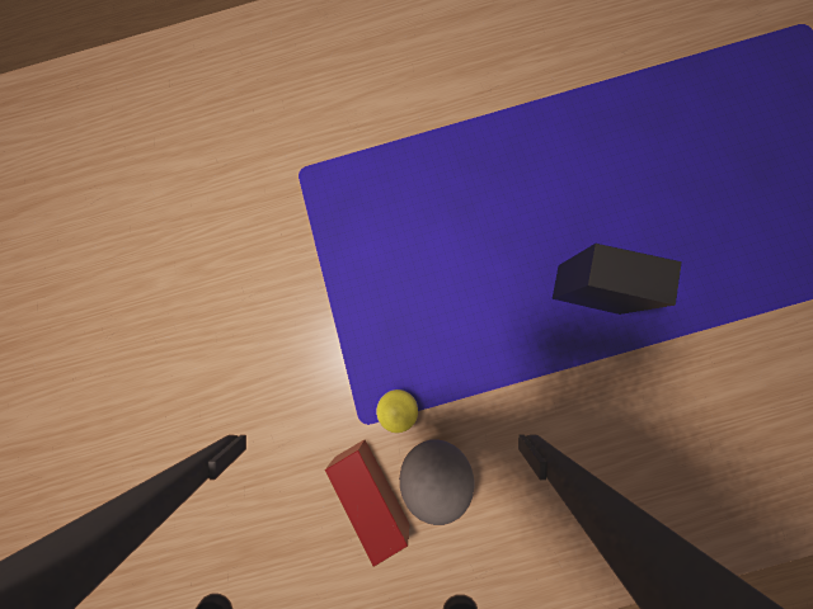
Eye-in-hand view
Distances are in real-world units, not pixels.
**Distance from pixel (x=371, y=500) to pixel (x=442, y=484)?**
Approximately 0.073 metres.

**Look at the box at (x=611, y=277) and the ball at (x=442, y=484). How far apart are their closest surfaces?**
Approximately 0.177 metres.

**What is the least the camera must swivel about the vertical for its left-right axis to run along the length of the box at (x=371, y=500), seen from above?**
Approximately 60°.

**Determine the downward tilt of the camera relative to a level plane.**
Approximately 82°.

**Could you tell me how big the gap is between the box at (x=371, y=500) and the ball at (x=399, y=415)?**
Approximately 0.027 metres.

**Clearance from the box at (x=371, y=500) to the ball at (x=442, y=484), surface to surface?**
Approximately 0.015 metres.

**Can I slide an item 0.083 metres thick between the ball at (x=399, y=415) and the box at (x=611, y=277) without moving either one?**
Yes.

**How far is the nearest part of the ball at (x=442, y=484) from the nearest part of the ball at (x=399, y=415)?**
Approximately 0.015 metres.

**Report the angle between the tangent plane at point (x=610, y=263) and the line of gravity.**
Approximately 90°.

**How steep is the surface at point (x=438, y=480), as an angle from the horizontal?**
Approximately 22°.

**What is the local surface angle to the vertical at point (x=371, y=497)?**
Approximately 90°.

